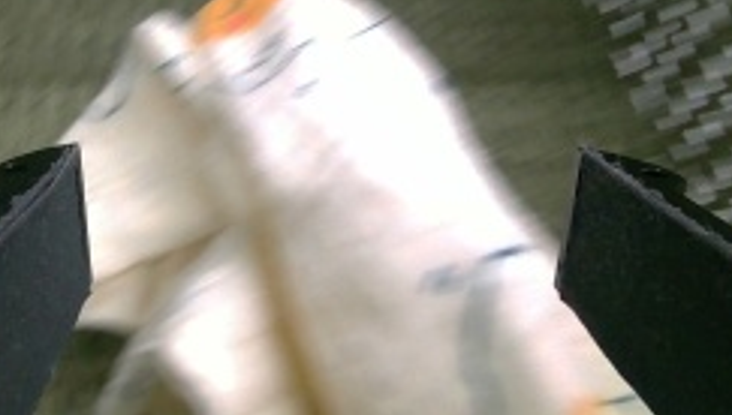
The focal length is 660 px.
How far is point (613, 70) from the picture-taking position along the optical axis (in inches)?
10.06

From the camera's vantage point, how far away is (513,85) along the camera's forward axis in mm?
243

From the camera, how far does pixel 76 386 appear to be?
172 millimetres

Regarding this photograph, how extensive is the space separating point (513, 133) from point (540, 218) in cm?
3.2

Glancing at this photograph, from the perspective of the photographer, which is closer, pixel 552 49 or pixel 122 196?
pixel 122 196

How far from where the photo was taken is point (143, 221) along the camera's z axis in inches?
7.19

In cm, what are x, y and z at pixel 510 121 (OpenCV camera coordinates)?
(4.9, -3.0, 23.5)

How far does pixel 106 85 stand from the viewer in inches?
8.05

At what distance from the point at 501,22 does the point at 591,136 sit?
0.056m

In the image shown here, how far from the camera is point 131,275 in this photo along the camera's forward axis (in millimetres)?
180

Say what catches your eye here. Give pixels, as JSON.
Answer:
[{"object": "cloth", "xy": [344, 184]}]

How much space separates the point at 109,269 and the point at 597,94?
17.9 cm

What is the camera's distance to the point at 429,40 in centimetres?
24.7

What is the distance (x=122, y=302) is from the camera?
17.7 cm

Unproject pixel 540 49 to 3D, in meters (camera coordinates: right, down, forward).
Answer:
(0.064, -0.060, 0.254)

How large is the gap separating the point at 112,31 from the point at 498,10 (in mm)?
147
